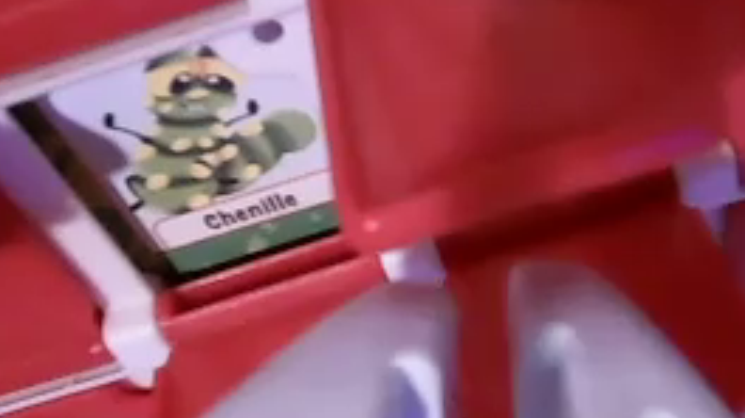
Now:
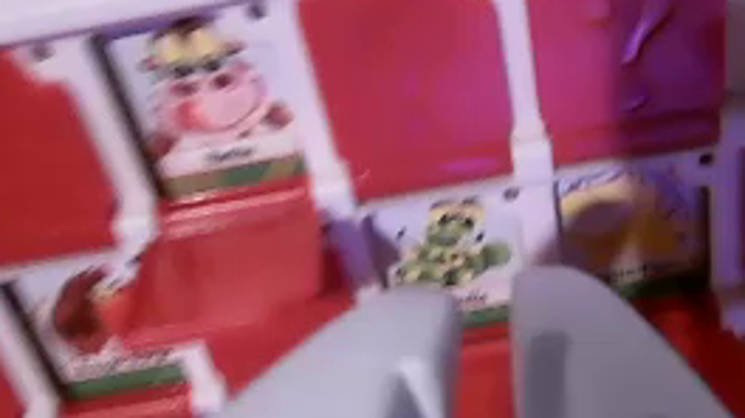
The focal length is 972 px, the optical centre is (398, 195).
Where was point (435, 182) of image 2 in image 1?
[103, 33]
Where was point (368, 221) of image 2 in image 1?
[26, 112]
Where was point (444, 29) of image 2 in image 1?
out of view
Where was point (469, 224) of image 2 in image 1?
[226, 88]
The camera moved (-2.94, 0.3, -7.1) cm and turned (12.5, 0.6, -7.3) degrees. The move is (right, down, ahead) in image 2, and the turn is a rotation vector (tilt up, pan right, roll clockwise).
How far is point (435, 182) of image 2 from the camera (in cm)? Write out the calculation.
In image 1: (103, 33)
Lens distortion: small
With the camera's turn undone = (103, 33) rotated by (-12.5, -0.6, 7.3) degrees = (106, 210)
Parallax in x = 106 - 435 = -329 px
Pixels from centre = 106 - 398 = -292 px
Depth = (focal length * move right - pixels from centre * move ahead) / parallax = (972 * (-2.94) - (-292) * (-7.1)) / (-329) = (-2857.68 - 2073.2) / (-329) = -4930.88 / (-329) = 15.0 cm
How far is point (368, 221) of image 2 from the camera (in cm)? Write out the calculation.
In image 1: (26, 112)
Lens distortion: small
With the camera's turn undone = (26, 112) rotated by (-12.5, -0.6, 7.3) degrees = (14, 277)
Parallax in x = 14 - 368 = -354 px
Pixels from centre = 14 - 398 = -384 px
Depth = (focal length * move right - pixels from centre * move ahead) / parallax = (972 * (-2.94) - (-384) * (-7.1)) / (-354) = (-2857.68 - 2726.4) / (-354) = -5584.08 / (-354) = 15.8 cm
